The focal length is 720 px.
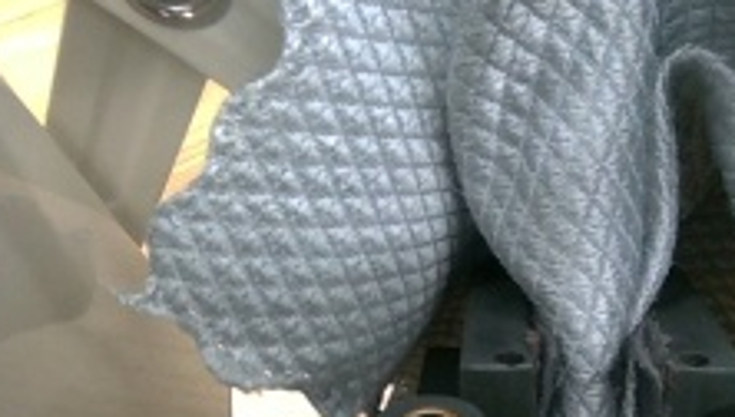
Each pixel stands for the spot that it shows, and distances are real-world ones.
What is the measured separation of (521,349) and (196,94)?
4.3cm

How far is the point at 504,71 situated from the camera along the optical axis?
0.259ft

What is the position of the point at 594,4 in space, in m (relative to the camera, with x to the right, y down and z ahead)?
(0.025, -0.022, 0.077)

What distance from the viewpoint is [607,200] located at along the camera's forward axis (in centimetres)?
8.0

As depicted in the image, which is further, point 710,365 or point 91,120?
point 91,120

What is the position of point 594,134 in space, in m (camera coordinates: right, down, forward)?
(0.026, -0.009, 0.079)

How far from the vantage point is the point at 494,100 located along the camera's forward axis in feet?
0.262

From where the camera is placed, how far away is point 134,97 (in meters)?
0.090

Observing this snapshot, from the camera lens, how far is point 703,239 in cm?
8.8

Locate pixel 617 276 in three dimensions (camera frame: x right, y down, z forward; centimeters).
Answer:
(3.0, 0.8, 8.1)

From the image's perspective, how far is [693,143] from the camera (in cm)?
8.4

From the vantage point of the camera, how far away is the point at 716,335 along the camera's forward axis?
76 mm

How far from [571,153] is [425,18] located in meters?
0.022

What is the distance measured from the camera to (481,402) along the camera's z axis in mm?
74

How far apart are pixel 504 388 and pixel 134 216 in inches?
1.80

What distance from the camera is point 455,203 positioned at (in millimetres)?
89

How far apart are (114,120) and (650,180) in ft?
0.210
